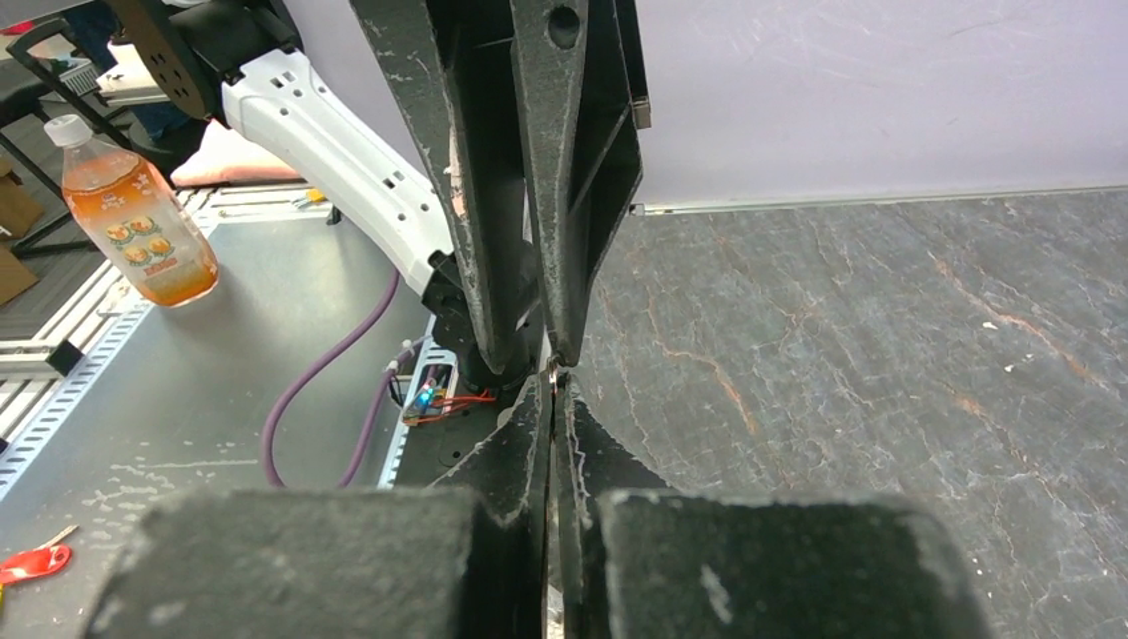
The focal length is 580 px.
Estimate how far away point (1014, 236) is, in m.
0.566
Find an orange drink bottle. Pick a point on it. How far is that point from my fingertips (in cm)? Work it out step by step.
Where the fingertips would meet: at (555, 386), depth: about 15.0 cm
Orange drink bottle: at (135, 214), depth: about 55.6 cm
Ahead = object depth - fingertip depth = 55.6 - 15.0 = 40.6 cm
Right of the fingertips: about -41.4 cm
Down from the fingertips: about -12.1 cm
Straight-line distance = sqrt(ahead^2 + right^2 + down^2) = sqrt(40.6^2 + (-41.4)^2 + (-12.1)^2) = 59.2 cm
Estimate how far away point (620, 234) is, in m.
0.637
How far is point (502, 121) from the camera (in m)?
0.162
